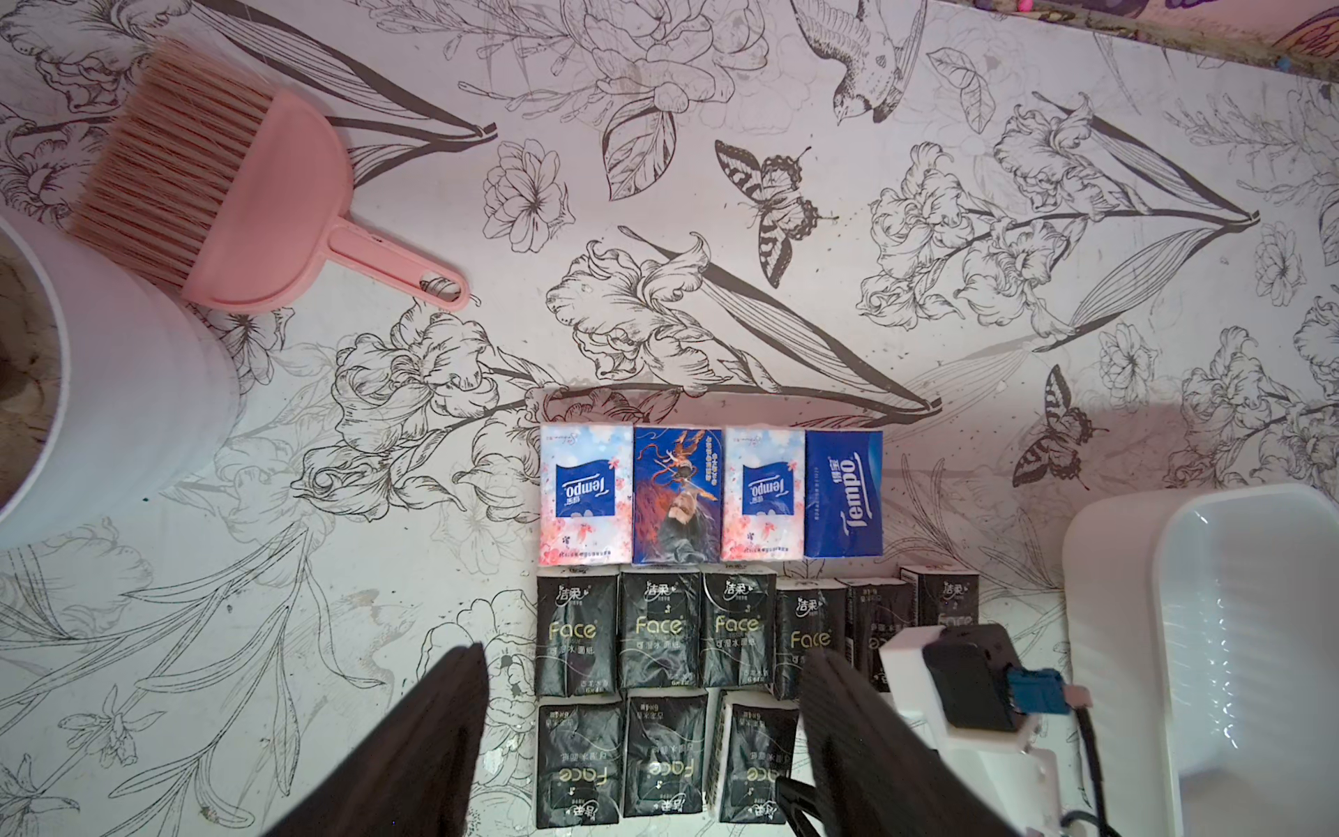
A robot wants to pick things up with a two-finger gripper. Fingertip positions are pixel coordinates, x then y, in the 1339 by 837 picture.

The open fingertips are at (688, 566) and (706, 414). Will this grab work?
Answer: Yes

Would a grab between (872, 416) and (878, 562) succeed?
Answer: No

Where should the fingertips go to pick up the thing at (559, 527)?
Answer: [[710, 567], [712, 412]]

